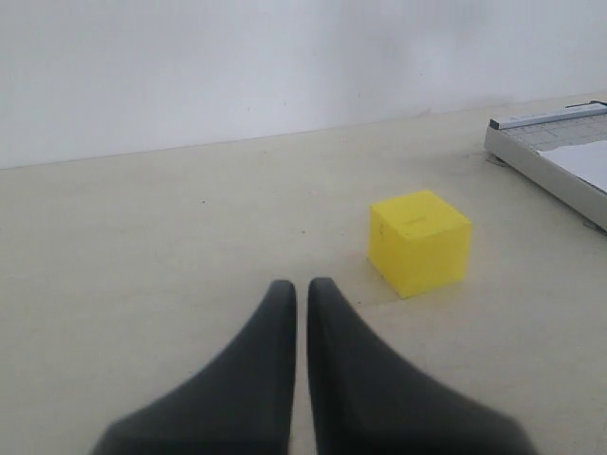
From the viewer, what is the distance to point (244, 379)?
70mm

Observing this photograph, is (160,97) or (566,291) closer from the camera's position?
(566,291)

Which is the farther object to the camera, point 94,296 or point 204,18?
point 204,18

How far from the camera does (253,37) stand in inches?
23.69

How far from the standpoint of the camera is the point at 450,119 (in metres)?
0.702

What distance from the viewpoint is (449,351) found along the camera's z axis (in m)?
0.338

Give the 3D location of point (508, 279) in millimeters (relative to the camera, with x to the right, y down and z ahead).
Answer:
(184, 63, 400)

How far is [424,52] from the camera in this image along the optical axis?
0.666 meters

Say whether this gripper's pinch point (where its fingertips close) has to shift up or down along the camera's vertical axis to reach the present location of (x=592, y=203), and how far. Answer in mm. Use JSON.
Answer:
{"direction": "up", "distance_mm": 32}

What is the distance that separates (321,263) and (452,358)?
141 millimetres

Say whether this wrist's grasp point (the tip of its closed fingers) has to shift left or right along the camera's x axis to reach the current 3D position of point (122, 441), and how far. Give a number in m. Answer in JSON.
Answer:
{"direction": "left", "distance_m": 0.019}

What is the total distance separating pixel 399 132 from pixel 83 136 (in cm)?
44.2

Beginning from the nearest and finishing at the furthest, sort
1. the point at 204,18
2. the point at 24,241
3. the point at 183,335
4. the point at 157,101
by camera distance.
the point at 183,335 < the point at 24,241 < the point at 204,18 < the point at 157,101

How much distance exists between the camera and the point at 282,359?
7.9 centimetres

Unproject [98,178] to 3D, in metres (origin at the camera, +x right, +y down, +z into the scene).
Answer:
(-0.246, -0.035, 0.569)

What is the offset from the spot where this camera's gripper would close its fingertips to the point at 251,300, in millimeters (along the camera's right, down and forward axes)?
(-38, 50, 265)

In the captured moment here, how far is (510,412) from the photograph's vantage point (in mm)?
296

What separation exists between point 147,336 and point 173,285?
0.187 feet

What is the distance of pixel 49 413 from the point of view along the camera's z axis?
0.997 ft

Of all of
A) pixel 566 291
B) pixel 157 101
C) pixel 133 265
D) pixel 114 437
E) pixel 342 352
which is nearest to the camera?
pixel 114 437

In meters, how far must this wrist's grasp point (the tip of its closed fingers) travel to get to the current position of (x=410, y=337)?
0.253

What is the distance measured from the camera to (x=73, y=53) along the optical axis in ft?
1.864

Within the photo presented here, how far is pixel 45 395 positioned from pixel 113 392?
4.6cm

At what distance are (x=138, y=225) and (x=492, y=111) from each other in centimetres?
55.9

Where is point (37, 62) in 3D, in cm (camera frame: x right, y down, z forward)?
(-31.7, -17.7, 56.4)

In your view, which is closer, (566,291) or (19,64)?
(566,291)

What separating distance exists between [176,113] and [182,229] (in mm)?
227
